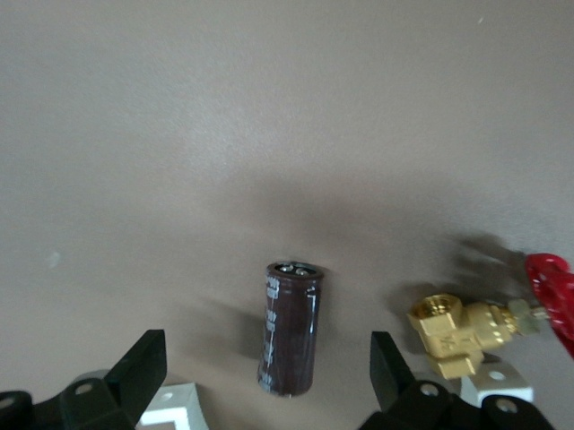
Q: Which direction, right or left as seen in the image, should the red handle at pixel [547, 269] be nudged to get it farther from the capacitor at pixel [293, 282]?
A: Right
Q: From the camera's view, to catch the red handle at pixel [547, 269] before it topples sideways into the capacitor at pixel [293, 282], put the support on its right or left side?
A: Left
